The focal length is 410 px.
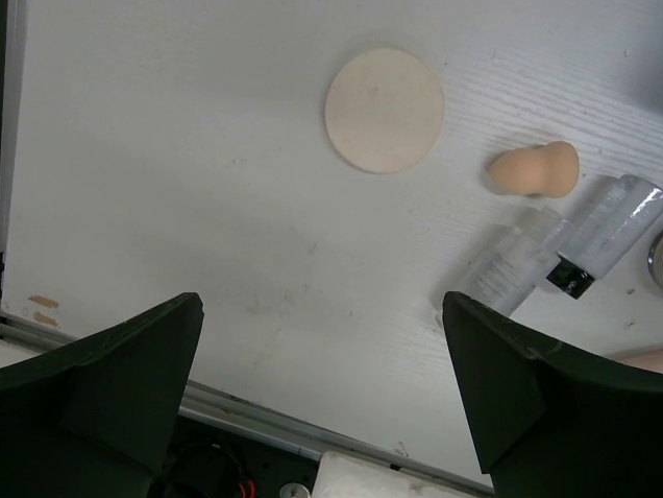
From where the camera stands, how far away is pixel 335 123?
0.309 m

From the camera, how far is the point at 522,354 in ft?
0.284

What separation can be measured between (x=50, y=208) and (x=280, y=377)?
260 mm

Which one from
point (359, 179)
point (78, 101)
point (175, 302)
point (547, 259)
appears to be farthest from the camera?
point (78, 101)

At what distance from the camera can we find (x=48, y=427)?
7.3cm

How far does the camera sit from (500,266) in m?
0.289

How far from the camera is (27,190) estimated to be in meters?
0.370

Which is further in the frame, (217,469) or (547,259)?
(217,469)

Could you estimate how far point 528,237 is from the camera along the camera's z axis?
28.4 cm

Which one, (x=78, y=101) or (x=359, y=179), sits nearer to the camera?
(x=359, y=179)

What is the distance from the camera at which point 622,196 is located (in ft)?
0.894

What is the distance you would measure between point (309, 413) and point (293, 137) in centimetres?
24.6

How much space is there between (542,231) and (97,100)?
1.212 ft

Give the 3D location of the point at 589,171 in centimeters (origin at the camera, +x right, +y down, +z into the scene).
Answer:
(19.0, -5.7, 29.7)

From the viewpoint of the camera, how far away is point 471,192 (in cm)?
31.3

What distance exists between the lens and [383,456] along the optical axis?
1.220 ft

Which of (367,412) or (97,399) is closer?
(97,399)

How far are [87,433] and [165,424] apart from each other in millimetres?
40

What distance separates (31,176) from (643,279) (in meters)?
0.520

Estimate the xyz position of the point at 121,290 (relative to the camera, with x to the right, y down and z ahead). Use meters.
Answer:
(-0.195, 0.039, 0.376)

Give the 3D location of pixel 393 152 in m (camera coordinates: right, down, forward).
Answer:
(0.047, -0.072, 0.307)

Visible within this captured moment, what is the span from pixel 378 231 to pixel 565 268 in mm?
139

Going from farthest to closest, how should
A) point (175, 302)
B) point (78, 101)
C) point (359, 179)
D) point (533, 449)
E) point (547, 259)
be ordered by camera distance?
point (78, 101) > point (359, 179) > point (547, 259) > point (175, 302) > point (533, 449)
